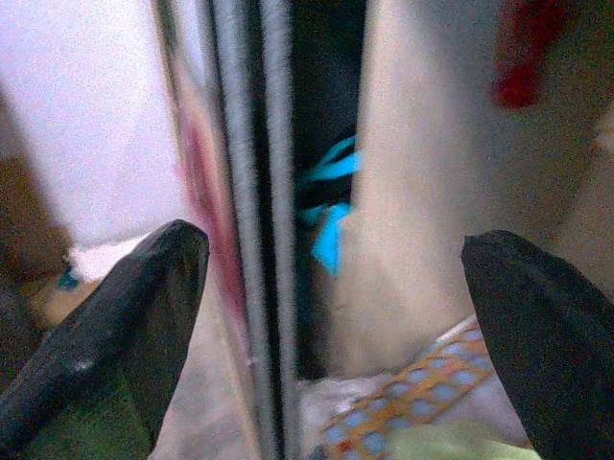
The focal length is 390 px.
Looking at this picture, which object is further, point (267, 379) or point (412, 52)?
point (267, 379)

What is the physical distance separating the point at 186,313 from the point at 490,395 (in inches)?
19.56

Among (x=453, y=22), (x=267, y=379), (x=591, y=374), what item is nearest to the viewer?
(x=591, y=374)

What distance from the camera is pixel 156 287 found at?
6.7 cm

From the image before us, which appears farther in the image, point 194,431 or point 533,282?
point 194,431

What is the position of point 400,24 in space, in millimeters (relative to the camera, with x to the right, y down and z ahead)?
(78, -171, 328)

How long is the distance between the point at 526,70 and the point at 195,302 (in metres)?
0.412

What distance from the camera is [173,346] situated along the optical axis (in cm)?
7.6

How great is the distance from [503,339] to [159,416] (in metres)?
0.071

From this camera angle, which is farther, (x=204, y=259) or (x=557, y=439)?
(x=204, y=259)

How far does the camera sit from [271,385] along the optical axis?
0.518m

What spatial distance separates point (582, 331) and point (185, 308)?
0.239 feet

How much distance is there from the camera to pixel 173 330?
75mm

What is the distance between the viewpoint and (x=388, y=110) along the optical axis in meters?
0.368

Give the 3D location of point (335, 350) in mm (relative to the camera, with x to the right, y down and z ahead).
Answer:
(41, 192, 599)

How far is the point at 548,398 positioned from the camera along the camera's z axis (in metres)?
0.069

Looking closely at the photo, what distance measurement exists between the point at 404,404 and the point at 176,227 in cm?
51.5

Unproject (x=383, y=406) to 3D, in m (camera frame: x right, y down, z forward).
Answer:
(0.102, 0.247, 0.528)

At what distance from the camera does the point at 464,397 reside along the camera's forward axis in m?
0.486

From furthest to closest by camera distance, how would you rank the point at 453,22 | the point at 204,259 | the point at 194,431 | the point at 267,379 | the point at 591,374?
the point at 194,431
the point at 267,379
the point at 453,22
the point at 204,259
the point at 591,374

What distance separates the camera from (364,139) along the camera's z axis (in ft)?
1.238

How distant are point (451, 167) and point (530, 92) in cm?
10.4

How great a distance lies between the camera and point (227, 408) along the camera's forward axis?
88.2 cm
